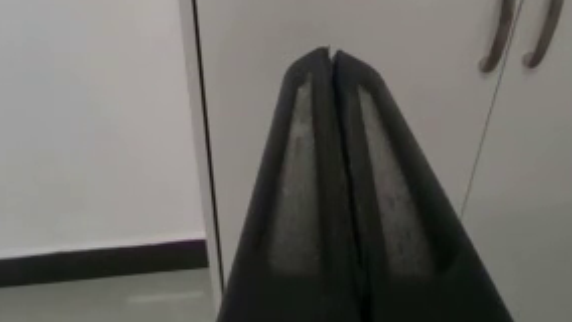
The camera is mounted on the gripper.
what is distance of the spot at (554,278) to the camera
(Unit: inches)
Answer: 34.7 in or so.
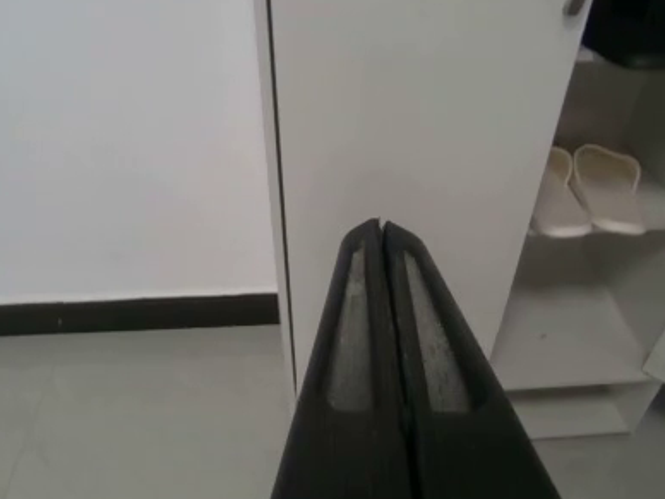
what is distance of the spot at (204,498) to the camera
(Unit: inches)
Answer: 33.7 in or so.
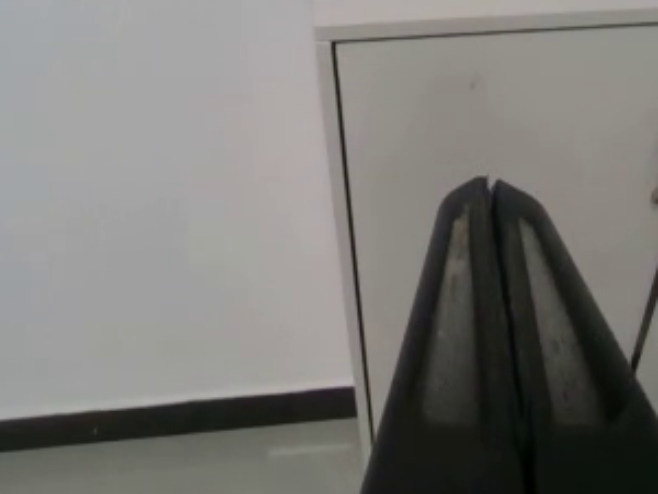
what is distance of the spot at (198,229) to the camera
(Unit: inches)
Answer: 38.4 in or so.
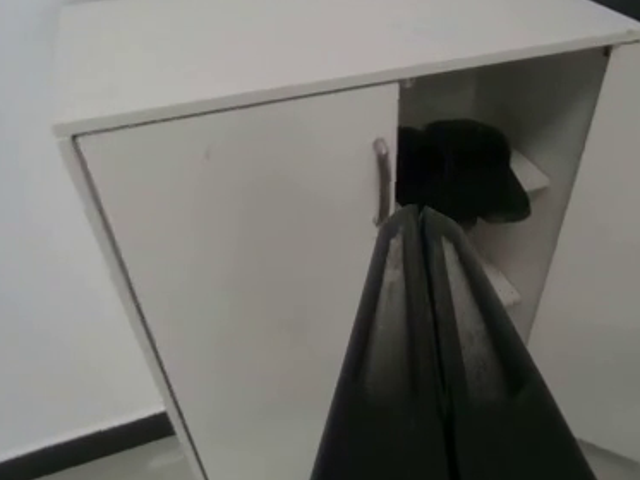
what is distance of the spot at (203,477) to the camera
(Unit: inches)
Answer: 28.6 in or so.
